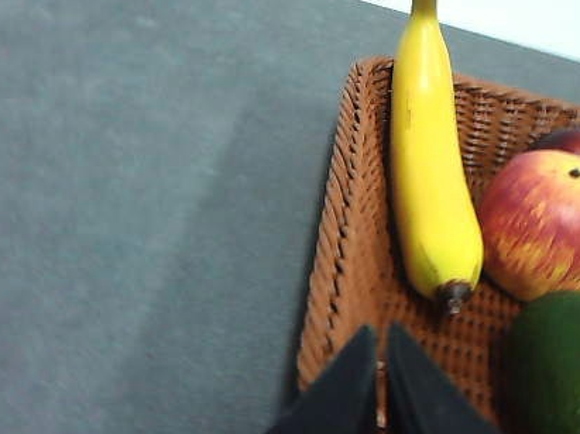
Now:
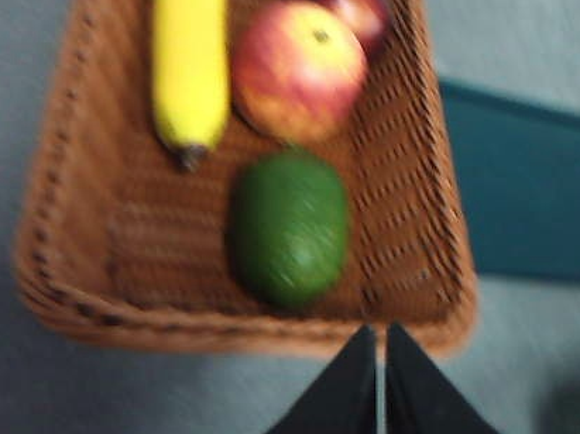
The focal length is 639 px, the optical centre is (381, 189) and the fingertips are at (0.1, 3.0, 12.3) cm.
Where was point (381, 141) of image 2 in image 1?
out of view
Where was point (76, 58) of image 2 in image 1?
[343, 202]
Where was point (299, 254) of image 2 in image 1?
out of view
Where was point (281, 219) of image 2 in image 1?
out of view
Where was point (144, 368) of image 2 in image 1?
out of view
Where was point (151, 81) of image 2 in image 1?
[401, 237]
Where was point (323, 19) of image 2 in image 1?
[572, 158]
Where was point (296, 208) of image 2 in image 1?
out of view
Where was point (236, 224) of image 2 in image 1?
[512, 382]
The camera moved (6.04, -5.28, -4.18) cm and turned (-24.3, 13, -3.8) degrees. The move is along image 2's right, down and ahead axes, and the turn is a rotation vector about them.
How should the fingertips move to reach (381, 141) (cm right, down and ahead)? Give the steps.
Match in image 1: out of view, so can't triangulate
Depth by eye ≈ 38.2 cm
Right of the camera = (x - centre x) · depth / focal length = (381 - 381) · 38.2 / 639 = 0.0 cm
Down from the camera = (y - centre y) · depth / focal length = (141 - 189) · 38.2 / 639 = -2.9 cm
Offset = (right, down, depth) - fingertips = (0.0, -2.9, 38.2) - (0.1, 3.0, 12.3) = (-0.1, -5.9, 25.9) cm
Would closing now pinch that exact spot? no
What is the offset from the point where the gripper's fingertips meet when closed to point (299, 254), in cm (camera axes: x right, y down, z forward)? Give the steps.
Match in image 1: out of view, so can't triangulate
Depth by eye ≈ 28.1 cm
Right of the camera = (x - centre x) · depth / focal length = (299 - 381) · 28.1 / 639 = -3.6 cm
Down from the camera = (y - centre y) · depth / focal length = (254 - 189) · 28.1 / 639 = 2.9 cm
Offset = (right, down, depth) - fingertips = (-3.6, 2.9, 28.1) - (0.1, 3.0, 12.3) = (-3.7, -0.1, 15.8) cm
Would closing now pinch that exact spot? no
